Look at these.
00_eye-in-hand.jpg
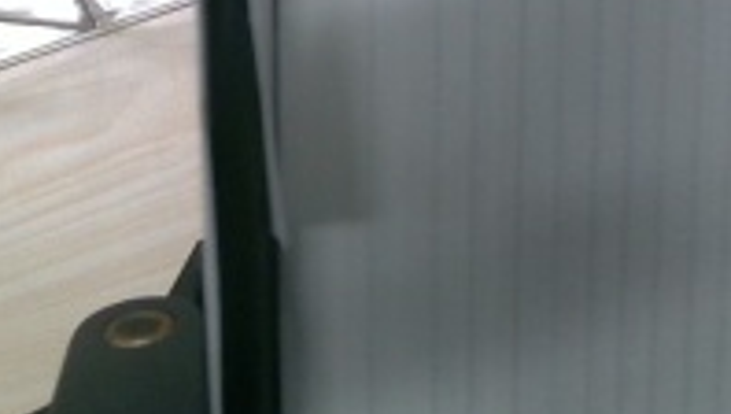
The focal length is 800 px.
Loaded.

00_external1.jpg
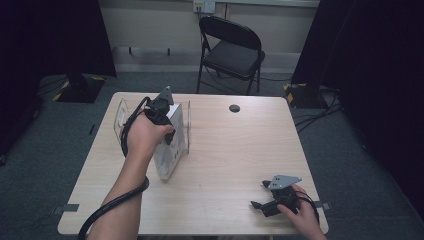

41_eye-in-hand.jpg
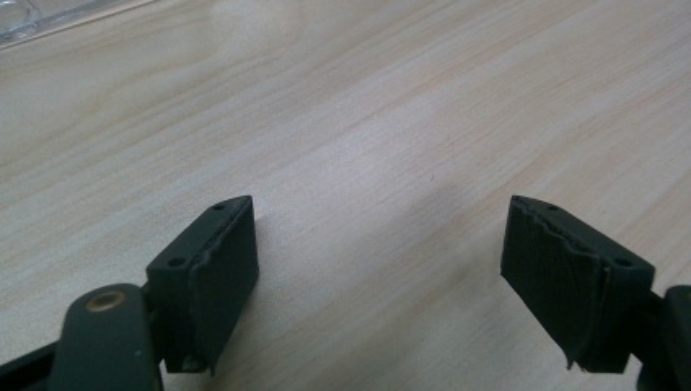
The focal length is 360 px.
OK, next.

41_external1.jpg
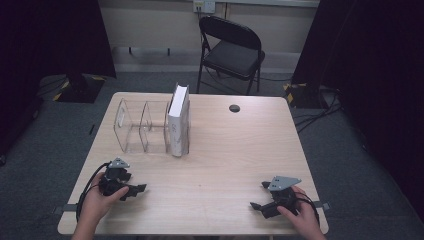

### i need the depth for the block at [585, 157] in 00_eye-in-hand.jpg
0.058 m

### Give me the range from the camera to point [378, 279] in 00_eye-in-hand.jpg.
0.061 m

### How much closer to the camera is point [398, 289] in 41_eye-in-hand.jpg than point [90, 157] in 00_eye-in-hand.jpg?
0.160 m

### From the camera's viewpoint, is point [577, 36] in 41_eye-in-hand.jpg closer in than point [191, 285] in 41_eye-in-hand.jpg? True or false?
false

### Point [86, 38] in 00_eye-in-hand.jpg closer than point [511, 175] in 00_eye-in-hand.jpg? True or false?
false

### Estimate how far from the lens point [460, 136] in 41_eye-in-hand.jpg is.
0.131 m

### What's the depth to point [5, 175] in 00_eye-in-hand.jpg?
0.269 m

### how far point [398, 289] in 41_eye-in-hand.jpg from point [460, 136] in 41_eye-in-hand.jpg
0.062 m

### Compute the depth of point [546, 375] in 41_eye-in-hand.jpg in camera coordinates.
0.107 m

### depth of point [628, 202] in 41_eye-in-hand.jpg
0.132 m

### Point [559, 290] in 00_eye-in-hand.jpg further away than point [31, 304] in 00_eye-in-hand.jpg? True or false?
false

